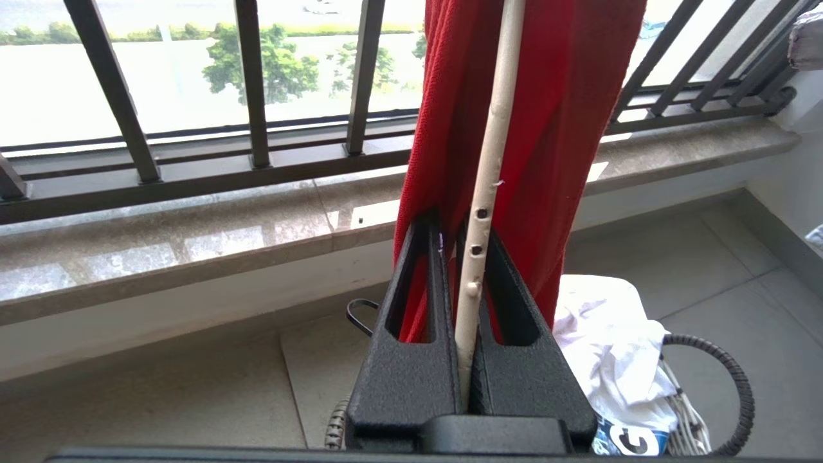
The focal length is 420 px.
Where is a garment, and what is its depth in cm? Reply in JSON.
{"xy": [609, 339], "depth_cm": 47.6}
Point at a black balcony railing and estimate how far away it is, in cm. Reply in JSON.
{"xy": [258, 153], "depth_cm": 53.2}
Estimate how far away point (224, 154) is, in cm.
57.2
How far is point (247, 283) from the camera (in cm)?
60.0
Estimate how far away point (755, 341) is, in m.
1.001
